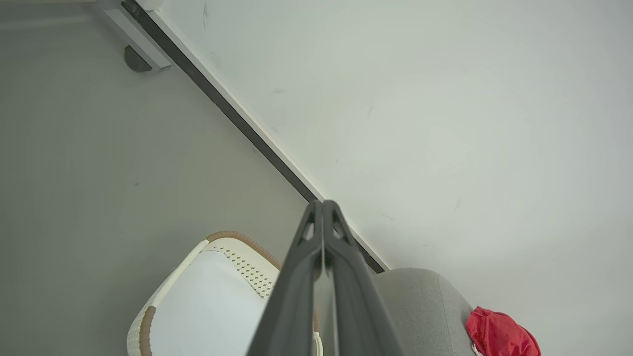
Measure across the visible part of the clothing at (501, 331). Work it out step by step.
Physical span ≈ 13.0 cm
Opposite edges: (467, 331), (528, 331)
Apparent span = 528 − 467 = 61 px
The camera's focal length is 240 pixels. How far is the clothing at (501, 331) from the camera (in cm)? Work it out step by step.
Distance from the camera = focal length × physical span / apparent span = 240 × 13.0 / 61 = 51.1 cm
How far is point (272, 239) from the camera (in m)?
0.704
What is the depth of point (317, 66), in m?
0.646
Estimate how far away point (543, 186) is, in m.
0.697
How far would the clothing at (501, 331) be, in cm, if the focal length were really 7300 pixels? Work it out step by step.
Distance from the camera = focal length × physical span / apparent span = 7300 × 13.0 / 61 = 1555.7 cm
